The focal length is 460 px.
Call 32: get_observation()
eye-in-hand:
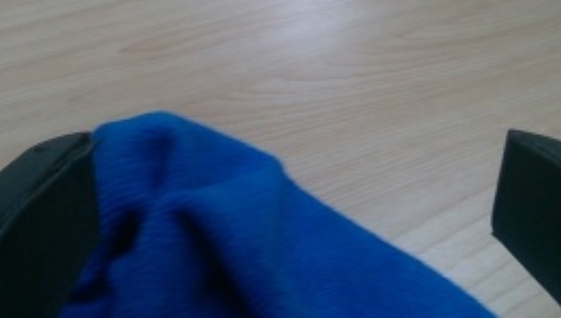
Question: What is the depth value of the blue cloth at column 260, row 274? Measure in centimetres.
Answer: 15.2

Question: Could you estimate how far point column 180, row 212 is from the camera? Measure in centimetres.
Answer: 15.8

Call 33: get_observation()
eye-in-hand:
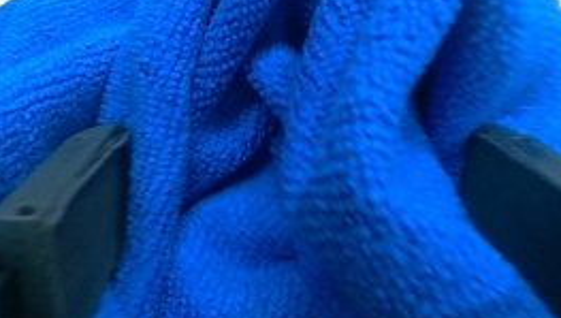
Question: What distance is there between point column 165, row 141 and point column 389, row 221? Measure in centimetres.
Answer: 4.4

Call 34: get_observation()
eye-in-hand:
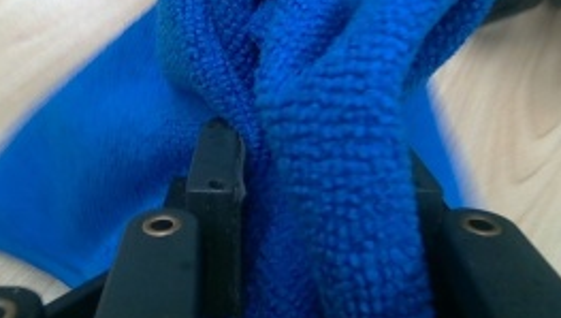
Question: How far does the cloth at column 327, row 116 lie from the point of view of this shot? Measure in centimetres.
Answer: 7.0

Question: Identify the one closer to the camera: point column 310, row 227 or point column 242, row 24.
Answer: point column 310, row 227

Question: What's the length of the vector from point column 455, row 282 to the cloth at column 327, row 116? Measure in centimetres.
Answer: 3.0

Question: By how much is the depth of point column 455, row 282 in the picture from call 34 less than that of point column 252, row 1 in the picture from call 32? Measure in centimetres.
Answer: 22.1

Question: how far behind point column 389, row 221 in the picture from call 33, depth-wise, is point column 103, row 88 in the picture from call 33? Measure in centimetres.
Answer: 2.3

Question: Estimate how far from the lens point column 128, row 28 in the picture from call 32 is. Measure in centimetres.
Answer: 26.4

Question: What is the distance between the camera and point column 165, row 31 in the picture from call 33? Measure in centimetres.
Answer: 8.4

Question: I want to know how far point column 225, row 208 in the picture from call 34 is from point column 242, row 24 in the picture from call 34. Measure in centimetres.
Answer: 4.0

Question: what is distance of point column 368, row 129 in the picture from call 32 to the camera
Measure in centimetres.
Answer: 23.5

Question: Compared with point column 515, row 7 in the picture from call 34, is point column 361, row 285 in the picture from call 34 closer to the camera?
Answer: yes

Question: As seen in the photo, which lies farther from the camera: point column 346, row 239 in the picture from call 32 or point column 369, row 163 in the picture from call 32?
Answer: point column 369, row 163 in the picture from call 32

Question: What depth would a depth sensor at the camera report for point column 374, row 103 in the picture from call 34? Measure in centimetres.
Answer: 6.9

